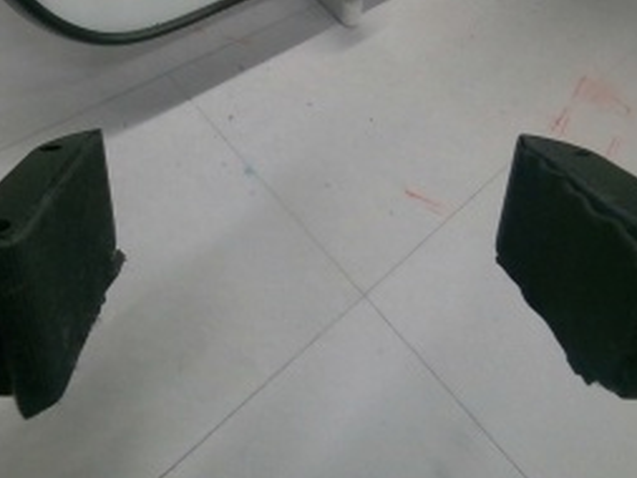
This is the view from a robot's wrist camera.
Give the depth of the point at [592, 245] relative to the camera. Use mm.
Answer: roughly 85 mm
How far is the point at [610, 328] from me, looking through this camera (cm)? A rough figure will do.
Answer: roughly 8 cm
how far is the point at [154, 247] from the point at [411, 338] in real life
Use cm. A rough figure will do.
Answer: roughly 8 cm
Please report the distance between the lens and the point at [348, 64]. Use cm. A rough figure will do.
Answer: roughly 20 cm
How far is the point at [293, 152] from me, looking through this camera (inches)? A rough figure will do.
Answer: roughly 7 in
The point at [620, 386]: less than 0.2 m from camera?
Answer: yes
